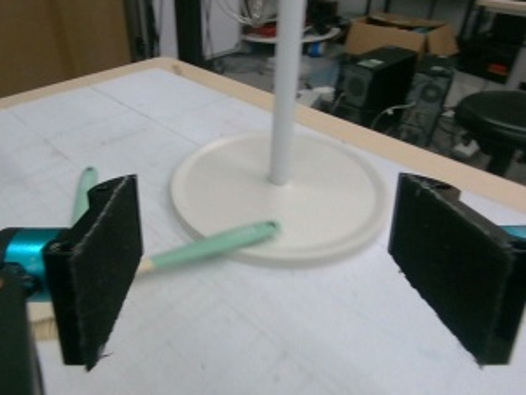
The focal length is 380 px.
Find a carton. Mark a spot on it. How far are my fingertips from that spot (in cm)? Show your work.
Where the fingertips would meet: at (257, 206), depth: about 11.2 cm
Carton: at (423, 35), depth: about 223.1 cm
Forward = object depth - fingertip depth = 223.1 - 11.2 = 211.9 cm
Right of the fingertips: about 115.0 cm
Down from the fingertips: about -88.5 cm
Total distance = sqrt(forward^2 + right^2 + down^2) = sqrt(211.9^2 + 115.0^2 + (-88.5)^2) = 256.8 cm
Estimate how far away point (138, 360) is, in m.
0.233
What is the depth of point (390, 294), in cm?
27.3
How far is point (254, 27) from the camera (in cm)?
288.8
